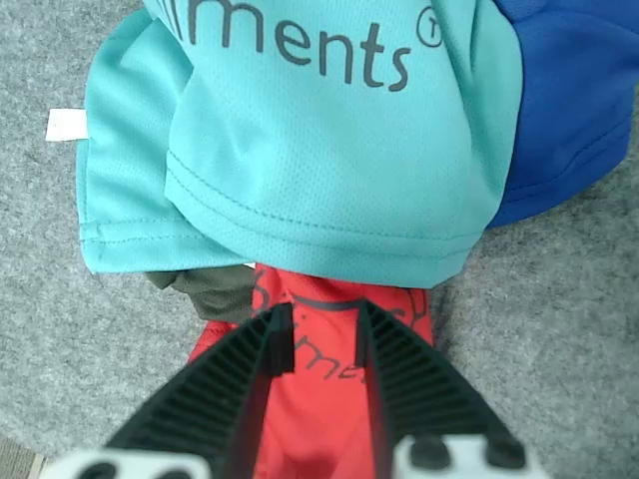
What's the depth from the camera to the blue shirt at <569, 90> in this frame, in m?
Around 0.160 m.
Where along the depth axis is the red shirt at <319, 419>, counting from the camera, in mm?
Around 186 mm.
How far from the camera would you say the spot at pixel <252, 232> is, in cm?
Around 13.2 cm.
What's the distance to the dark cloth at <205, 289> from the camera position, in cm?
Around 19.1 cm.
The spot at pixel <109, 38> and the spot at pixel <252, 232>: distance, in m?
Around 0.112 m.
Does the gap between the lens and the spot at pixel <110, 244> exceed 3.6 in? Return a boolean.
True
